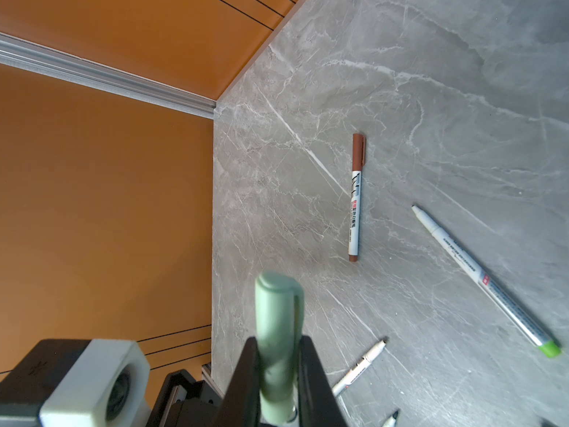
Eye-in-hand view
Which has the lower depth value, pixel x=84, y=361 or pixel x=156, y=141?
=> Pixel x=84, y=361.
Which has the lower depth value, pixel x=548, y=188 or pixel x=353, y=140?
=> Pixel x=548, y=188.
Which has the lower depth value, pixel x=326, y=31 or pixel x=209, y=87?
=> Pixel x=326, y=31.
